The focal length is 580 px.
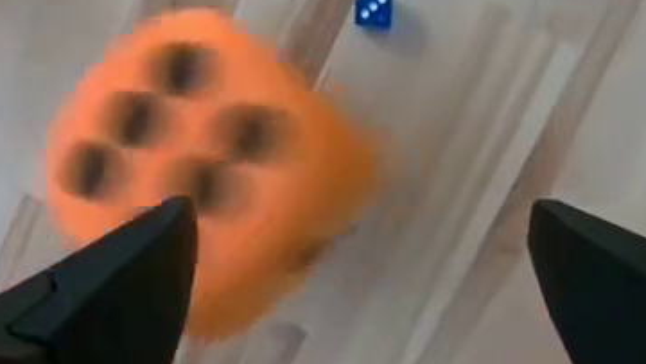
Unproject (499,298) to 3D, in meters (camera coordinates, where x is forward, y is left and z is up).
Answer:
(0.240, -0.071, -0.046)

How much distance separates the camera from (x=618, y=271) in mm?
82

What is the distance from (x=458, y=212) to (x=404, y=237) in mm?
24

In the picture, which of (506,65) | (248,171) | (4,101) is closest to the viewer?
(248,171)

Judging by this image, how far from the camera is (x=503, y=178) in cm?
23.4

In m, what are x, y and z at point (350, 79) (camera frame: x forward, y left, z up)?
(0.238, -0.011, 0.042)

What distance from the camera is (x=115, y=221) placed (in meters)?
0.16

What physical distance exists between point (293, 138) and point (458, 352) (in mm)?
139

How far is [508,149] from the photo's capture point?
0.23 meters

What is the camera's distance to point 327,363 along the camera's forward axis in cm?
25.4

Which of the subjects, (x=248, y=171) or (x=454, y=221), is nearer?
(x=248, y=171)

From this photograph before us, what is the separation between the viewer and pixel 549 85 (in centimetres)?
22.7

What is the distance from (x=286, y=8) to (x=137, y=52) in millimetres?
94

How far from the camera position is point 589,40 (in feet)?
0.73

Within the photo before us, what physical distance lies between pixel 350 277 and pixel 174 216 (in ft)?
0.52

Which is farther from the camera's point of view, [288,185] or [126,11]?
[126,11]

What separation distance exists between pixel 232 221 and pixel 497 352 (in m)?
0.14

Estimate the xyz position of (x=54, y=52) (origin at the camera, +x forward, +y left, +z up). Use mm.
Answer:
(255, 121, 58)

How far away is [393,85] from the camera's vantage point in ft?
0.77

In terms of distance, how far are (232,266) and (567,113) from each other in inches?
5.86

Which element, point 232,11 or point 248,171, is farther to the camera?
point 232,11

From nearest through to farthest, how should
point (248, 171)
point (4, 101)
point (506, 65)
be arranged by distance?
point (248, 171) → point (506, 65) → point (4, 101)

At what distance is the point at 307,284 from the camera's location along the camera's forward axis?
0.25 meters
